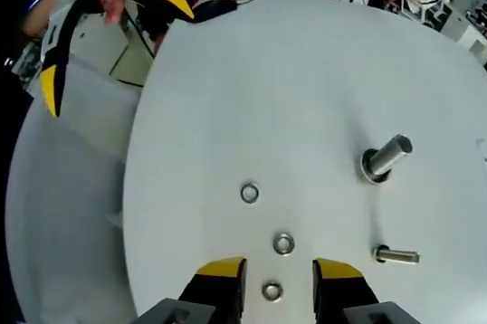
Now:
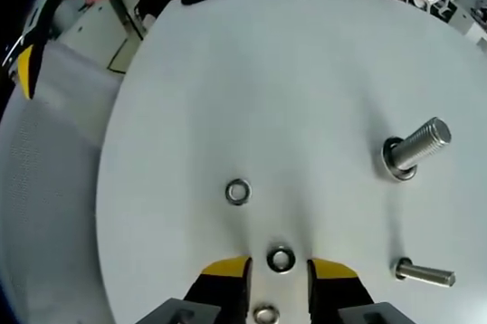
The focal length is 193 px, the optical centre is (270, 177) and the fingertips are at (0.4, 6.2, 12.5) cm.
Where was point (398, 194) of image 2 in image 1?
[376, 194]
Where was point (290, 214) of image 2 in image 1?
[290, 211]
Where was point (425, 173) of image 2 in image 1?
[402, 175]
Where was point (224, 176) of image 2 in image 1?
[236, 180]
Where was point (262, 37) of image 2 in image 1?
[263, 58]
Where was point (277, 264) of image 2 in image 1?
[280, 248]
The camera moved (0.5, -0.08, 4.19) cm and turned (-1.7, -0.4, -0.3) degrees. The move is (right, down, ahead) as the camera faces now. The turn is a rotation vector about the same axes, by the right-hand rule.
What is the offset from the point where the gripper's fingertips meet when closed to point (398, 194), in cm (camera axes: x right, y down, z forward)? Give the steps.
Match in image 1: (376, 194)
Lens distortion: too large to triangulate
Depth by eye: about 13.2 cm
Right of the camera: about 10.4 cm
Down from the camera: about 1.4 cm
From the fingertips = (right, down, depth) - fingertips = (10.4, 1.4, 13.2) - (0.4, 6.2, 12.5) = (10.0, -4.8, 0.7) cm
Is that point where the fingertips would close? no
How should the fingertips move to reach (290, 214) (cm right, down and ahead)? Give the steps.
Match in image 1: (290, 211)
Lens distortion: small
Corrected for the turn = (290, 211) rotated by (1.7, 0.4, 0.3) degrees = (291, 205)
Disparity in y = 205 - 214 = -9 px, too small to triangulate
Depth by eye: about 13.1 cm
Right of the camera = (x - centre x) * depth / focal length = (290 - 270) * 13.1 / 193 = 1.4 cm
Down from the camera = (y - centre y) * depth / focal length = (214 - 177) * 13.1 / 193 = 2.5 cm
From the fingertips = (right, down, depth) - fingertips = (1.4, 2.5, 13.1) - (0.4, 6.2, 12.5) = (1.0, -3.7, 0.6) cm
Is that point where the fingertips would close? no
